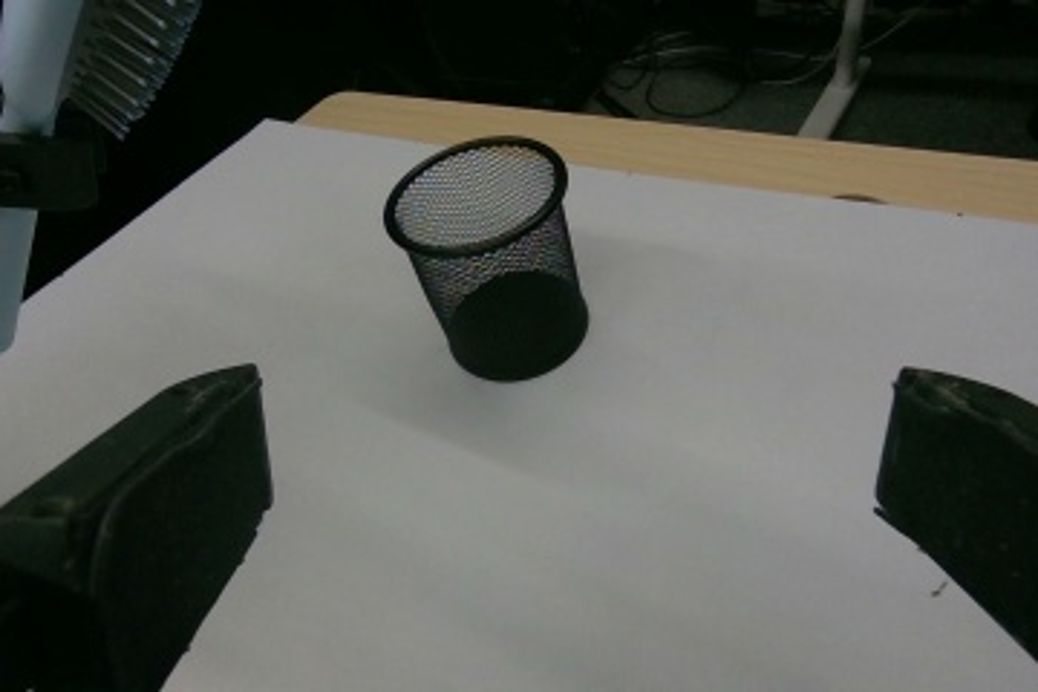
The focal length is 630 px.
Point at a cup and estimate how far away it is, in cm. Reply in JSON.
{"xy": [491, 260], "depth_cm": 27.9}
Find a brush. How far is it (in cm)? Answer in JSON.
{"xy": [38, 64], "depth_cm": 17.1}
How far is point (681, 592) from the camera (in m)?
0.253
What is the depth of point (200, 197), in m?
0.556
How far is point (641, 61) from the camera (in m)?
1.875
